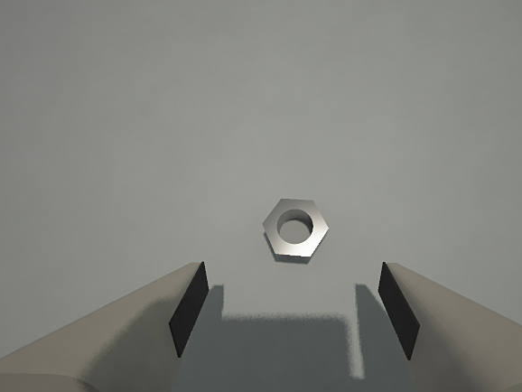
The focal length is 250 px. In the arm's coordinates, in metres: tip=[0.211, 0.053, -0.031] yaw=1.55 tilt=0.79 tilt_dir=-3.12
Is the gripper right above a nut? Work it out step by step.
Nut: pixel (288, 213)
Going straight down, the gripper lands at: (296, 283)
Offset right in the image ≈ -0.004 m
Offset up in the image ≈ 0.038 m
Image right, in the arm's axes = (cos(yaw), sin(yaw)) = (cos(1.55), sin(1.55)) = (0.021, 1.000)
Image up, in the arm's axes = (-sin(yaw), cos(yaw)) = (-1.000, 0.021)
Move = offset right · image right + offset up · image up = -0.004 · (0.021, 1.000) + 0.038 · (-1.000, 0.021) = (-0.038, -0.003) m
Target = tip + move = (0.211, 0.053) + (-0.038, -0.003) = (0.173, 0.050) m
Length of the move = √((-0.038)² + (-0.003)²) = 0.038 m
Lined up (within 0.02 m)? 0.038 ≥ 0.02, so no
